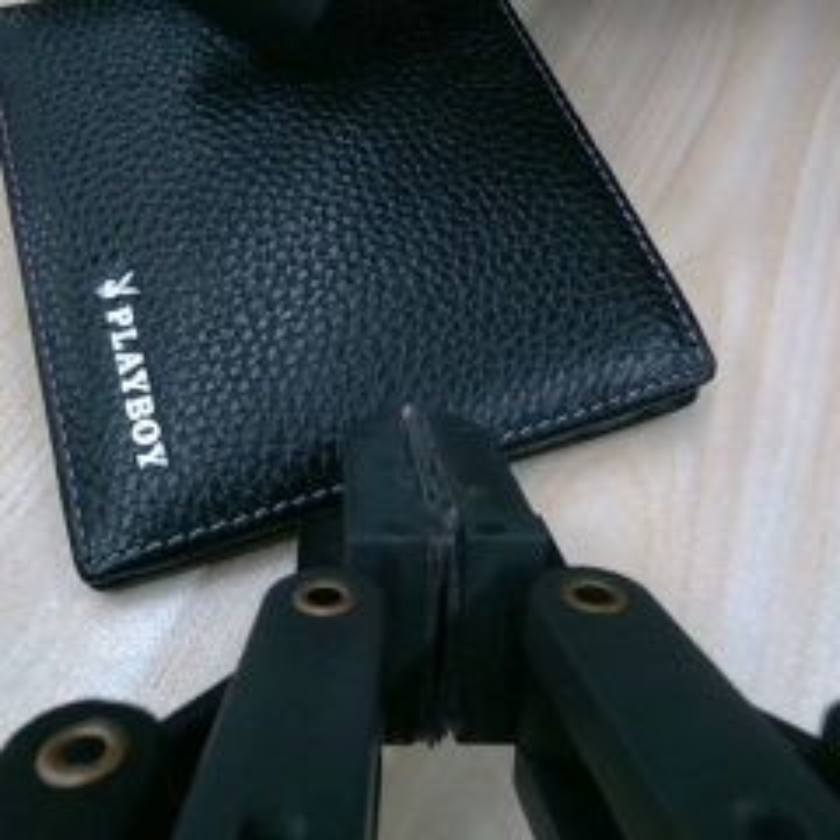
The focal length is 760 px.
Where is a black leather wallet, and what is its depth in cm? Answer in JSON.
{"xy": [330, 236], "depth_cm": 12.4}
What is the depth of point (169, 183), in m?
0.128
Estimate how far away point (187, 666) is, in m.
0.105
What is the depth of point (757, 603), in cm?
10.9
